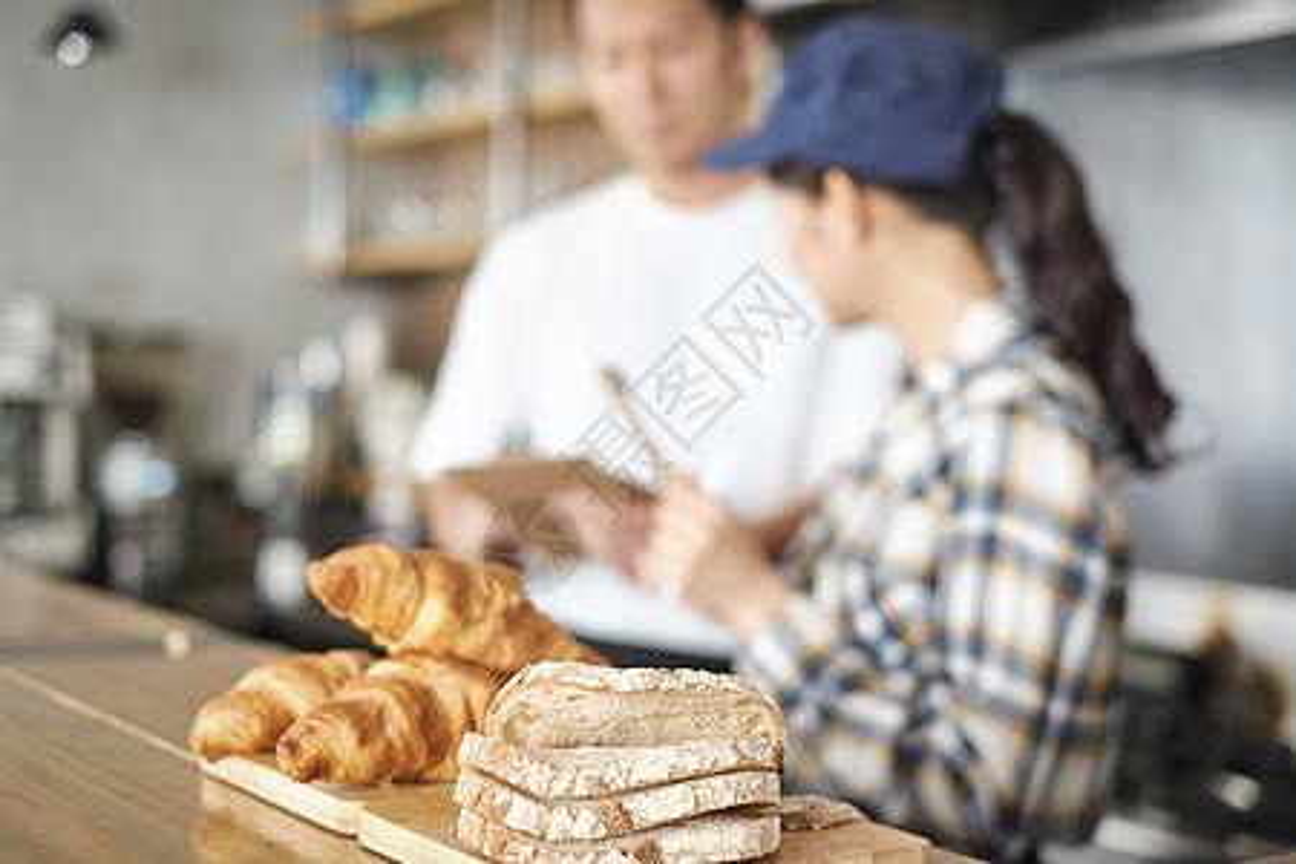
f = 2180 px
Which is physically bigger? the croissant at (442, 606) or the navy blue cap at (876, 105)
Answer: the navy blue cap
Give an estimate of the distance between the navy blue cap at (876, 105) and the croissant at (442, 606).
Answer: about 655 mm
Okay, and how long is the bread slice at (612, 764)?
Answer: about 140 mm
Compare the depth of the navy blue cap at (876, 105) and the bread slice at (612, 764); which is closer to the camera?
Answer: the bread slice
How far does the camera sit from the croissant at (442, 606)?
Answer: about 1067 mm
